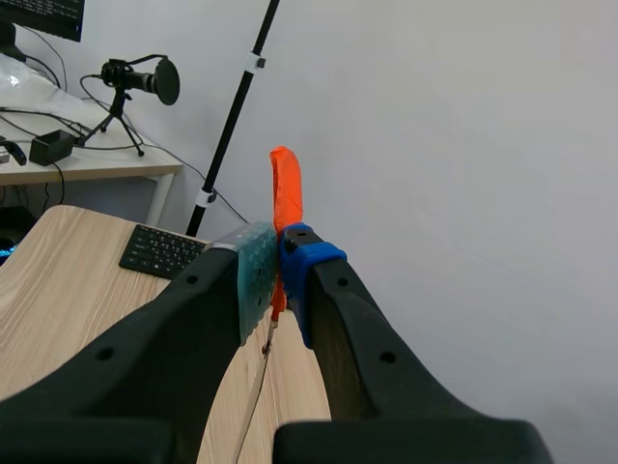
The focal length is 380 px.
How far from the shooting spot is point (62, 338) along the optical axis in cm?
45.4

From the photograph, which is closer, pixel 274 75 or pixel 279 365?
pixel 279 365

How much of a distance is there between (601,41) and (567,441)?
0.731 meters

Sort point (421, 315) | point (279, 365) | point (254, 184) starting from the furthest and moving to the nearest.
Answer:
point (254, 184)
point (421, 315)
point (279, 365)

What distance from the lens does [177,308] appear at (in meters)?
0.075

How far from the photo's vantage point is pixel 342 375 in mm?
75

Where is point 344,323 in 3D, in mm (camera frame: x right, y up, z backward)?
(6, -19, -75)

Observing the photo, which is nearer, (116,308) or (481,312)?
(116,308)

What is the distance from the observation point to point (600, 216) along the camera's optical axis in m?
0.644

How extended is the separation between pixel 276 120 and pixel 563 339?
74.9 centimetres

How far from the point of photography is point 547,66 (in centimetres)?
64.1

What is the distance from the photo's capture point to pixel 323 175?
33.92 inches

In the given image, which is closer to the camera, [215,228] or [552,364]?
[552,364]

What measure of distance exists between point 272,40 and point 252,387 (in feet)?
2.393

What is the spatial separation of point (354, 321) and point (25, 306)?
1.794 feet

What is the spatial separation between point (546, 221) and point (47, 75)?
4.666 ft

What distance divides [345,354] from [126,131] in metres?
1.046

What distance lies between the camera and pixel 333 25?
0.788m

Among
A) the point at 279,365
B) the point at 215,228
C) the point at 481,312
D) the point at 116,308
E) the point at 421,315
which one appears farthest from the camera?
the point at 215,228

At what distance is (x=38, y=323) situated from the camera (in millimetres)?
457

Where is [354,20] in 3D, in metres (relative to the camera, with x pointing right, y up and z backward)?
(0.083, 0.427, -0.767)

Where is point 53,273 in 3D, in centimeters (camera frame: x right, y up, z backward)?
(-37.2, -6.2, -53.3)

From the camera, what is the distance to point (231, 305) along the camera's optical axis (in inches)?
3.85
